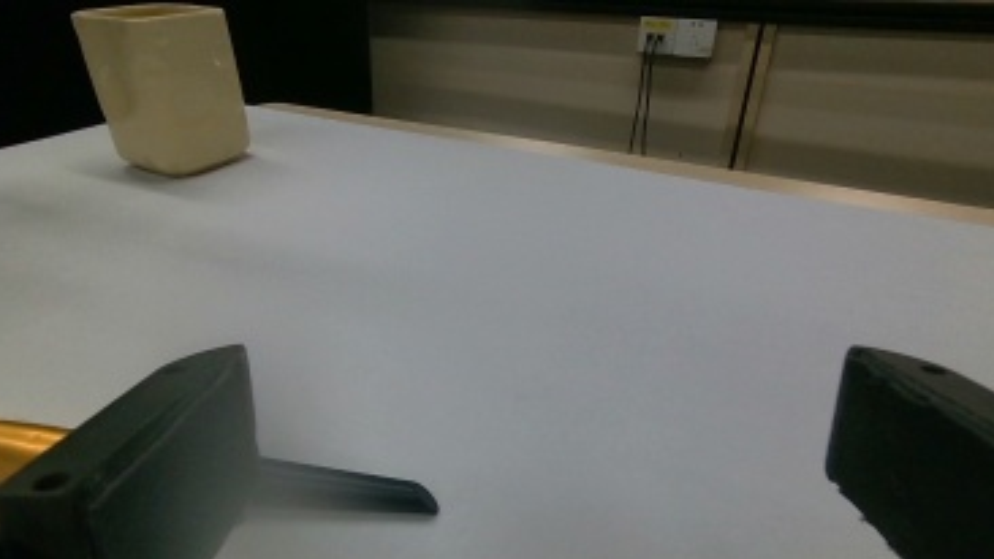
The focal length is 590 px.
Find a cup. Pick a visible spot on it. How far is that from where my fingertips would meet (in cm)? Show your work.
Where the fingertips would meet: at (534, 359), depth ~ 11.2 cm
Cup: at (156, 47), depth ~ 39.1 cm
Forward = object depth - fingertip depth = 39.1 - 11.2 = 27.9 cm
Right of the fingertips ~ -23.0 cm
Down from the fingertips ~ -19.2 cm
Total distance = sqrt(forward**2 + right**2 + down**2) = sqrt(27.9**2 + (-23.0)**2 + (-19.2)**2) = 40.9 cm
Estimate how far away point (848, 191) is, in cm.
47.4
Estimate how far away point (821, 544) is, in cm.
17.1
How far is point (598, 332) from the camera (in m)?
0.265
